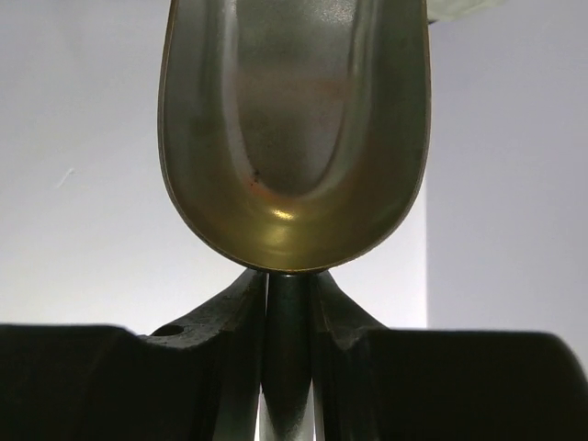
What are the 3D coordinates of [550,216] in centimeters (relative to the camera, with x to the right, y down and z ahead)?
(30.8, -0.3, 44.1)

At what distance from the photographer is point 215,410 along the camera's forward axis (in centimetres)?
6.0

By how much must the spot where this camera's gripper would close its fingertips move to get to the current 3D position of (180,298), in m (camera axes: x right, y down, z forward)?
(-0.128, 0.070, 0.250)

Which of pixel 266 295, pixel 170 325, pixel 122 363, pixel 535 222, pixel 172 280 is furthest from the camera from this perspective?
pixel 535 222

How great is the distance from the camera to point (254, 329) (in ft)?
0.300

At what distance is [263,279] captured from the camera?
0.114m

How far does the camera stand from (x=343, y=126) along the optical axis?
0.413 feet

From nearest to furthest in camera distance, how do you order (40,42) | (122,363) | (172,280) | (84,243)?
(122,363) < (40,42) < (84,243) < (172,280)

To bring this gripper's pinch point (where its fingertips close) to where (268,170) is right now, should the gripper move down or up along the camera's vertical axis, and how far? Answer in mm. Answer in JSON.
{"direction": "up", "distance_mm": 36}

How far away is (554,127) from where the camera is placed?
41.6cm

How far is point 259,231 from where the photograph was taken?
0.122 meters

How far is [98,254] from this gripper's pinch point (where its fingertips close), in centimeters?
27.9

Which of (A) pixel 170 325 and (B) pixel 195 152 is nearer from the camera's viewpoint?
(A) pixel 170 325

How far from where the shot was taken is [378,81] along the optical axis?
0.120m

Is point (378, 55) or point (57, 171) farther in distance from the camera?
point (57, 171)

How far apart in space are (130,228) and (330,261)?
0.307 meters

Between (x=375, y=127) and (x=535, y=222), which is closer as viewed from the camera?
(x=375, y=127)

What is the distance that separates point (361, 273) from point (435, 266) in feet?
0.490

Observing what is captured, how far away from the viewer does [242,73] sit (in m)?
0.123

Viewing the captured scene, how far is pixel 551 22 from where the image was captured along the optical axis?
39.5 cm

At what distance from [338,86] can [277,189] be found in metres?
0.041

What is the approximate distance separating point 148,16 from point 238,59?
0.912 feet

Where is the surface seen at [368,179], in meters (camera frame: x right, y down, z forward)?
(0.023, -0.013, 0.121)

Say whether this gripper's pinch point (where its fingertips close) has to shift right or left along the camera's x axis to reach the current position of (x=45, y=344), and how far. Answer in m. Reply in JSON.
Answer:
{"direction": "left", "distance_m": 0.018}

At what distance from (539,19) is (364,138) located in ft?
1.383

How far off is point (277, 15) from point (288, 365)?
11.2 cm

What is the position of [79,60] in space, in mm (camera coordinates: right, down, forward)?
(-195, -140, 314)
